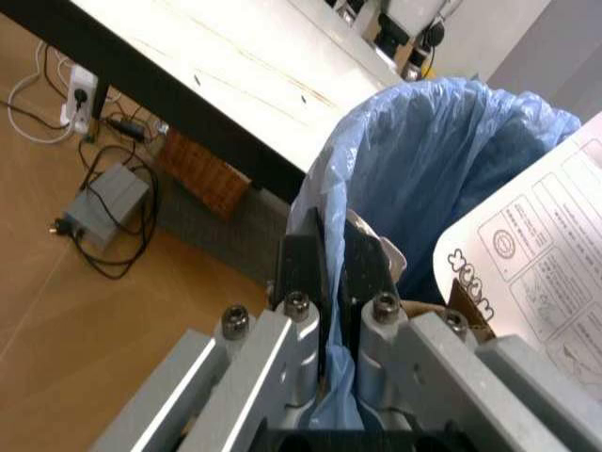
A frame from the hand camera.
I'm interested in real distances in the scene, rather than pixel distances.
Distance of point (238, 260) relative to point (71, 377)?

57.3 centimetres

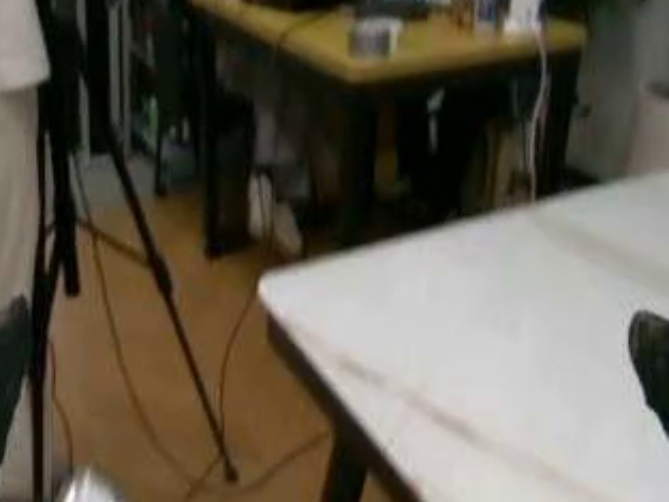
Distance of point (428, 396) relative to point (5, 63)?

73.0 centimetres

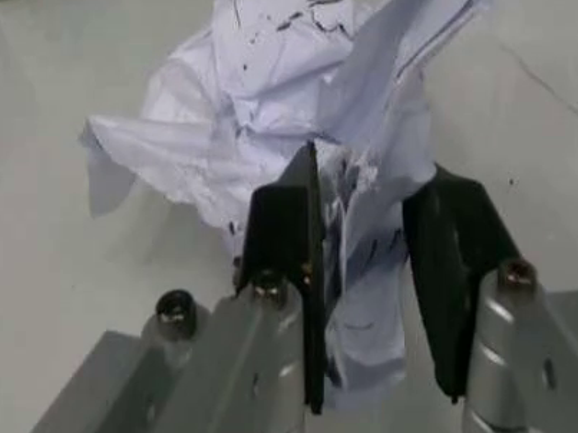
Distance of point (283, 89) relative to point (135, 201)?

8.3 centimetres

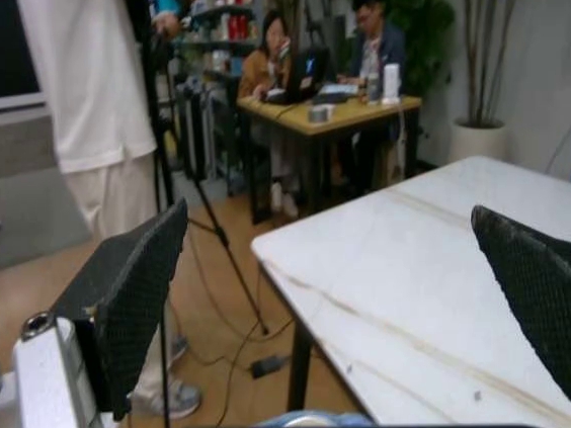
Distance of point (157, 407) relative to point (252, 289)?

74.6 centimetres

